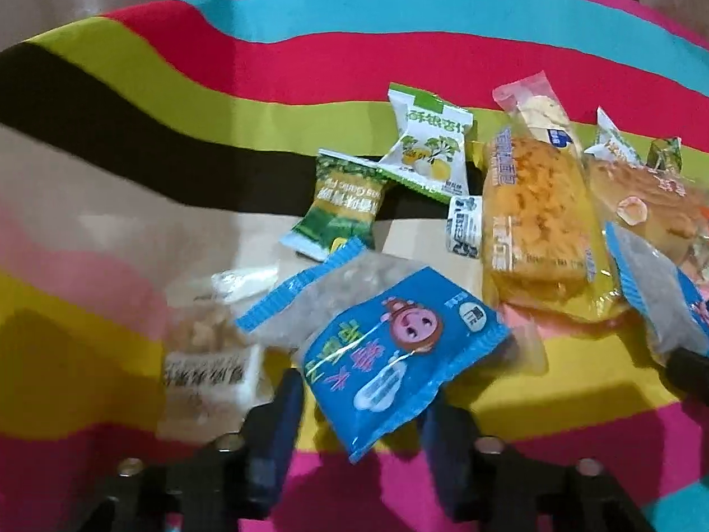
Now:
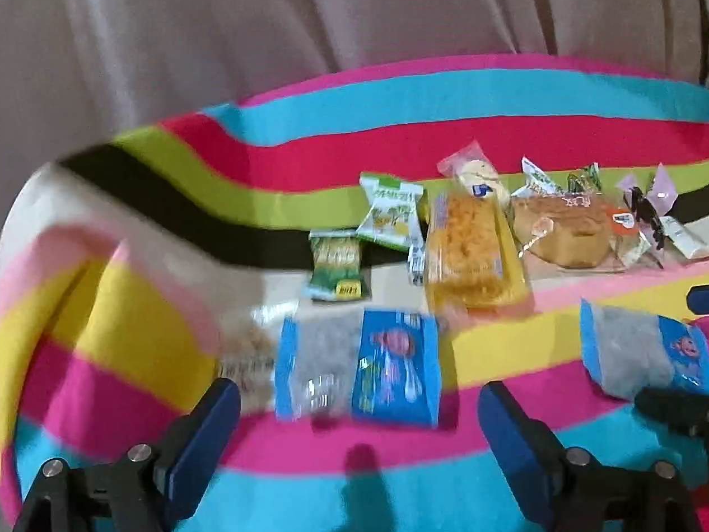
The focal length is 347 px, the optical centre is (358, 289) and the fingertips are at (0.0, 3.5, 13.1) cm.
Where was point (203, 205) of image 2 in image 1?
[158, 120]
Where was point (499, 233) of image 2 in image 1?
[579, 204]
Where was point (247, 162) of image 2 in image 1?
[232, 62]
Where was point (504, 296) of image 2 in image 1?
[590, 303]
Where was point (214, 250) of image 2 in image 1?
[166, 187]
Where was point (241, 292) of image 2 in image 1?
[201, 244]
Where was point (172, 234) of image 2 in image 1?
[99, 169]
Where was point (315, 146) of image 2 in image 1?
[330, 46]
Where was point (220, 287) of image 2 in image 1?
[170, 239]
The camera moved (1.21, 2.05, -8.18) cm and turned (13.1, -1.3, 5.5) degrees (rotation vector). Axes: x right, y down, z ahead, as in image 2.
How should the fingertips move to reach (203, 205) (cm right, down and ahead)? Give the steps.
Same point in image 1: (158, 120)
Lens distortion: too large to triangulate
Depth ≈ 24.0 cm
Right of the camera ≈ -11.8 cm
Down from the camera ≈ -6.4 cm
Offset = (right, down, depth) - fingertips = (-11.8, -6.4, 24.0) - (0.0, 3.5, 13.1) = (-11.8, -9.9, 10.9) cm
Between the fingers? no
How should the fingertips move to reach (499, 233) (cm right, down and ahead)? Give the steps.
Same point in image 1: (579, 204)
Lens distortion: too large to triangulate
Depth ≈ 23.0 cm
Right of the camera ≈ 10.0 cm
Down from the camera ≈ -4.0 cm
Offset = (right, down, depth) - fingertips = (10.0, -4.0, 23.0) - (0.0, 3.5, 13.1) = (10.0, -7.5, 9.9) cm
Between the fingers? no
